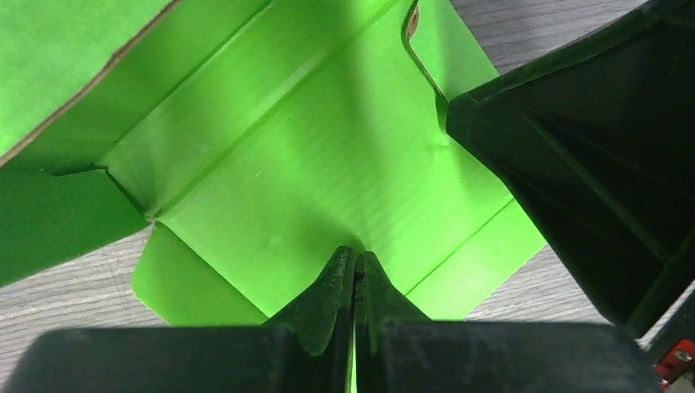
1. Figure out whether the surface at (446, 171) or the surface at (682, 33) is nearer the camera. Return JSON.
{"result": "surface at (682, 33)"}
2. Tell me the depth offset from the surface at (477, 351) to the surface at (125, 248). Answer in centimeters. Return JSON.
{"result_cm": 10.7}
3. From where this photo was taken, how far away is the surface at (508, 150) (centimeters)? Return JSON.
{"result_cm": 11.6}
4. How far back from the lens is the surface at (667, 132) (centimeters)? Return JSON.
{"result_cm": 7.5}
